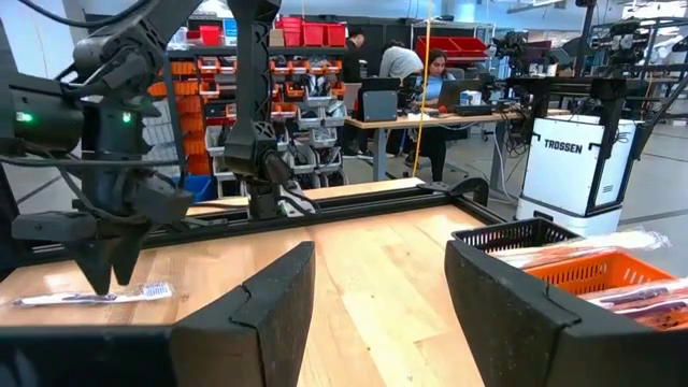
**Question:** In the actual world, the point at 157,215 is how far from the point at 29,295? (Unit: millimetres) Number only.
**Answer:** 228

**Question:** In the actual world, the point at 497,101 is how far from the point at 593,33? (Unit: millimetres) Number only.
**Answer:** 747

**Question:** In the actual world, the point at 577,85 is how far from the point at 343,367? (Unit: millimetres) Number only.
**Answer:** 2333

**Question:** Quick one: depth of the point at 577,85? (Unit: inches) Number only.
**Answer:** 80

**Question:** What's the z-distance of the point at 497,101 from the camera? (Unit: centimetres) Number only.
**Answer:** 273

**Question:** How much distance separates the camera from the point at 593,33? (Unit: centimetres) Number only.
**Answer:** 210

